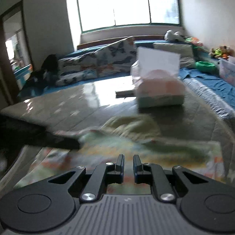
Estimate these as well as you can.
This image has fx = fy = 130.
Depth of the floral patterned cloth seen at (x=146, y=150) from the viewer? A rough figure will do. The depth is 20 centimeters.
Compute the depth of pixel (x=101, y=92) in camera coordinates. A rough figure will do. It's about 45 centimeters away.
Can you see whether pixel (x=67, y=105) or pixel (x=35, y=88) is farther from the camera? Looks like pixel (x=35, y=88).
Tell me how far into the scene pixel (x=87, y=42) sits, measured from the camera. A rough figure will do. Approximately 216 centimeters.
Could you check which is nearer to the camera, pixel (x=138, y=123) or pixel (x=182, y=87)? pixel (x=138, y=123)
At what distance from the camera does pixel (x=194, y=109) appear? A rough figure will do. 30 centimeters or so.
Using depth, how far is pixel (x=194, y=109) from the floral patterned cloth seen at (x=146, y=150)? A rough figure will do. Somewhere around 19 centimeters.
Estimate the true distance between pixel (x=67, y=105) and pixel (x=87, y=42). A rough figure will do. About 224 centimeters.
